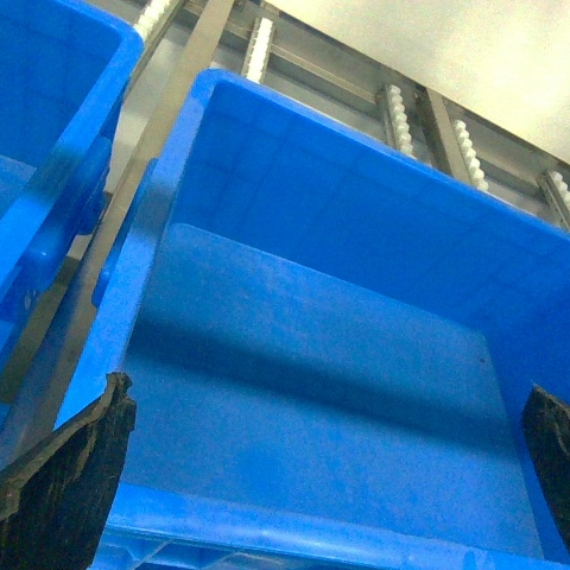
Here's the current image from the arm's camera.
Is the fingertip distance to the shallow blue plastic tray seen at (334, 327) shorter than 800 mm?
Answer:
Yes.
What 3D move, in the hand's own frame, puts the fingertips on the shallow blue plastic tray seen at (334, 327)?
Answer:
Right: 36 mm, then down: 200 mm, then forward: 329 mm.
